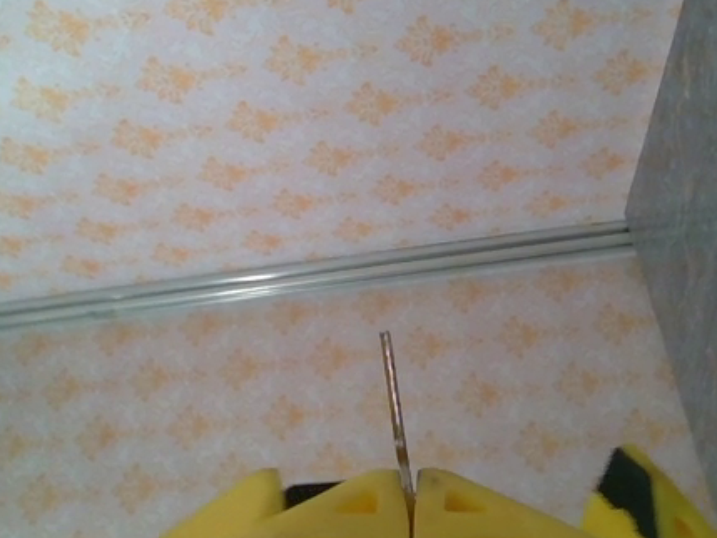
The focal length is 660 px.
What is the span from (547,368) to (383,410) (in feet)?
0.689

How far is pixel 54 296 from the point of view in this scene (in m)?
0.965

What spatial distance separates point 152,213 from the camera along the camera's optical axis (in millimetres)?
803

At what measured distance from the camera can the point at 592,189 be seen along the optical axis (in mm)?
784

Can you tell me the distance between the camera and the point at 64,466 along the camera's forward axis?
2.835 feet

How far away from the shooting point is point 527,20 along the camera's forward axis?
1.857 feet

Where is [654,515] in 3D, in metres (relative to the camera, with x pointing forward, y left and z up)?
(0.133, -0.062, -0.052)

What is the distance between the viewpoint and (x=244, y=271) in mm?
922

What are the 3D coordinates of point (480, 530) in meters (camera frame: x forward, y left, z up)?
(0.073, -0.014, -0.029)

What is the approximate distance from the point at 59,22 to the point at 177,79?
0.345ft

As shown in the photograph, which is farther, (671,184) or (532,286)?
(532,286)

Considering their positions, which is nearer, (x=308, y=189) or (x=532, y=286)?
(x=308, y=189)

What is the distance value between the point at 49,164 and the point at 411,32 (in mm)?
416

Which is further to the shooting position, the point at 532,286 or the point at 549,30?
the point at 532,286

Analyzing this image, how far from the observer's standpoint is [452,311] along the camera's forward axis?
2.829ft

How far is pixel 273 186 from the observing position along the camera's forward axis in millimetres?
766

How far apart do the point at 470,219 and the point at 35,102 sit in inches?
19.73

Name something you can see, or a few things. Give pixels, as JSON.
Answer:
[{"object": "key", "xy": [391, 403]}]
